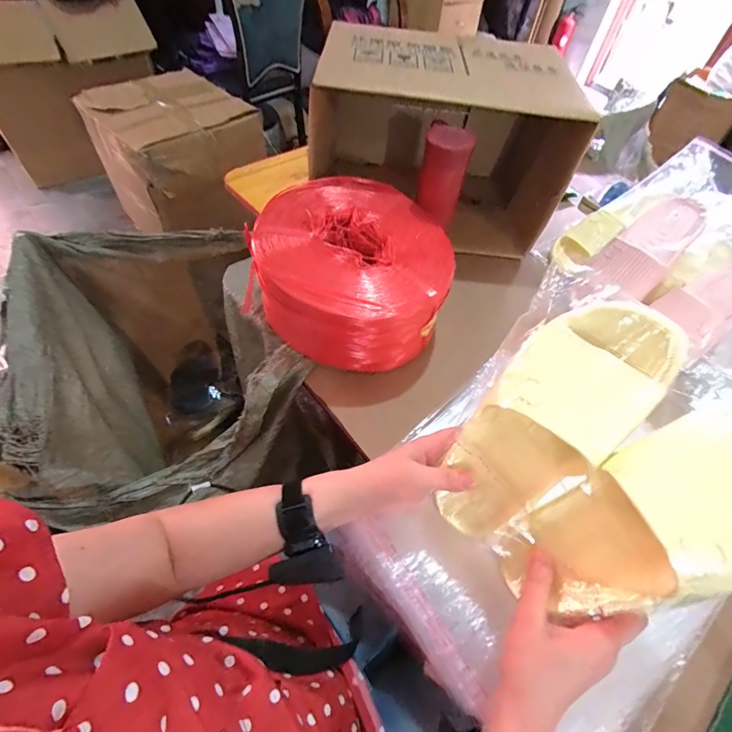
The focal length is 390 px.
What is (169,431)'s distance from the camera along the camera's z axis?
2.866 feet

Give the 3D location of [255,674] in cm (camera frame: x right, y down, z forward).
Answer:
(-9.1, 25.4, 31.5)

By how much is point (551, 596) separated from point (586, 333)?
0.222 m

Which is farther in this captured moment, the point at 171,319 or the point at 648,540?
the point at 171,319

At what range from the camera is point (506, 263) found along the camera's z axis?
74.5 centimetres

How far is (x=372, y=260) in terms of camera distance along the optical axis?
51.6 centimetres

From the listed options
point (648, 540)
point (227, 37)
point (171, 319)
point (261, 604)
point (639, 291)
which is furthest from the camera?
point (227, 37)

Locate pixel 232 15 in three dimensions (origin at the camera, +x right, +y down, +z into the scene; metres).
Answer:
(-0.448, -1.179, 1.321)

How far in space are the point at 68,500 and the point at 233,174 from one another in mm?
654

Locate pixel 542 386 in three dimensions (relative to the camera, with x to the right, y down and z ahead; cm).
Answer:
(14.5, 1.7, 31.5)

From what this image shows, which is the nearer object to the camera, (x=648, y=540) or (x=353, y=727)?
(x=648, y=540)

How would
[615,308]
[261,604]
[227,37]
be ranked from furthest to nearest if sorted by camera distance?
[227,37], [261,604], [615,308]

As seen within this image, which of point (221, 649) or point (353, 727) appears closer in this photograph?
point (221, 649)

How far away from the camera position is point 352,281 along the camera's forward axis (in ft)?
1.579

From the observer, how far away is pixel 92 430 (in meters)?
0.607

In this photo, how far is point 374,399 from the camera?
22.31 inches

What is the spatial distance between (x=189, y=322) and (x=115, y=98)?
32.17 inches

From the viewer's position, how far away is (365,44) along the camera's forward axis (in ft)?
2.042

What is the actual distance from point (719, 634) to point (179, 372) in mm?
997

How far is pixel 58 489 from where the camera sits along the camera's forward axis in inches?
20.65

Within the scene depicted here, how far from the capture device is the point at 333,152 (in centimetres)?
72.4

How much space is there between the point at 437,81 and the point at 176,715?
0.727 meters

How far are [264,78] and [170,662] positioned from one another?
1.912 metres
